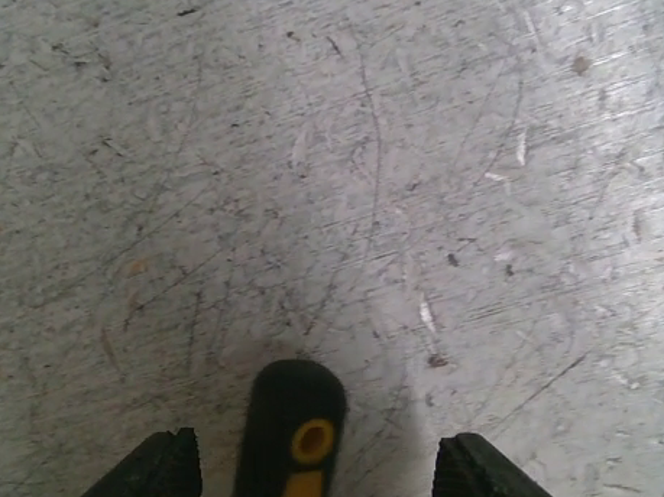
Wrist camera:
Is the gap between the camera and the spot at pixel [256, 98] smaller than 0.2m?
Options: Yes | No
Yes
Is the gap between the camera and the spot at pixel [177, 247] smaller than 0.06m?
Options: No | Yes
No
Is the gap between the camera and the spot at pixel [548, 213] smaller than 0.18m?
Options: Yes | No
Yes
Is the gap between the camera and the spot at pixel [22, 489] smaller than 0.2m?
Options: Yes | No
Yes
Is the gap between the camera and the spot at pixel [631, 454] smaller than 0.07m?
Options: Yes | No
No
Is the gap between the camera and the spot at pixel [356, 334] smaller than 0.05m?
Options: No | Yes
No
